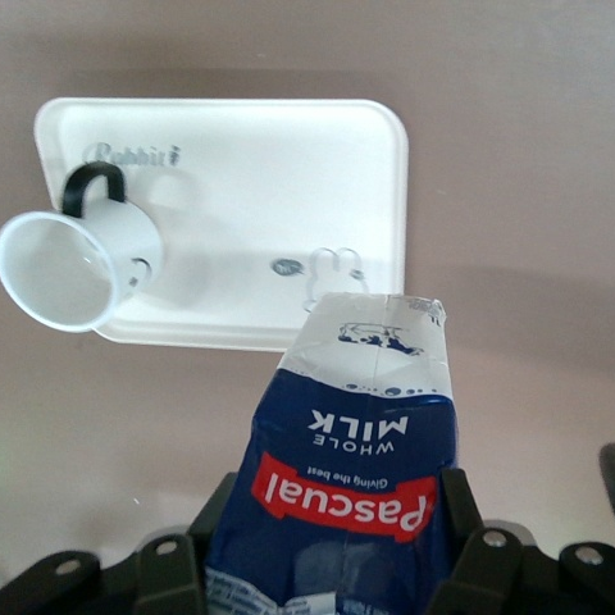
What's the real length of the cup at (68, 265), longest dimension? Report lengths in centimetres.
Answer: The length of the cup at (68, 265) is about 12.1 cm.
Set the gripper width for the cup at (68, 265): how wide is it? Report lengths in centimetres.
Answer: Width-wise, the cup at (68, 265) comes in at 8.2 cm.
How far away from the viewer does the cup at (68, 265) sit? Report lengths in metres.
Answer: Seen from the camera, the cup at (68, 265) lies at a depth of 0.430 m.
